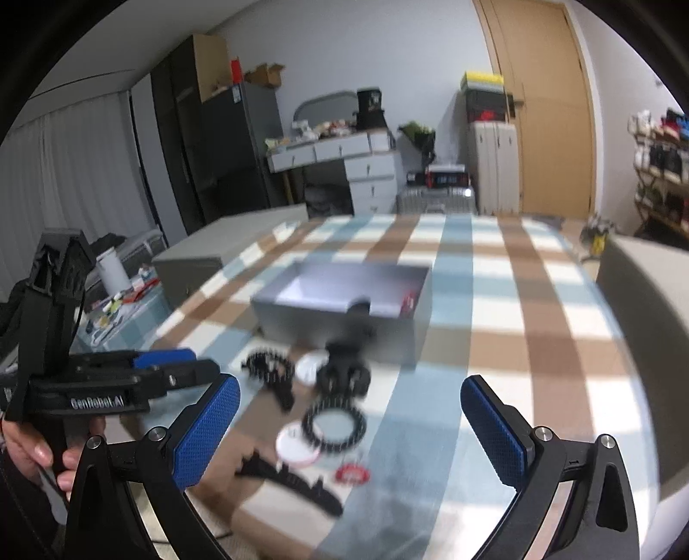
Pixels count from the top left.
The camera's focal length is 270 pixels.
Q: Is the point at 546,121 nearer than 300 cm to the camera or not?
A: yes
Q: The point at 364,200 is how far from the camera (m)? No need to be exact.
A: approx. 1.77 m
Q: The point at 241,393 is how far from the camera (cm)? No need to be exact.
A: approx. 25 cm
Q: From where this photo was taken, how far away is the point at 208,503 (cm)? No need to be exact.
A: approx. 14 cm
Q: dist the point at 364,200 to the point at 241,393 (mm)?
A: approx. 1724 mm
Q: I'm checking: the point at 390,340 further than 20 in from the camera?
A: no
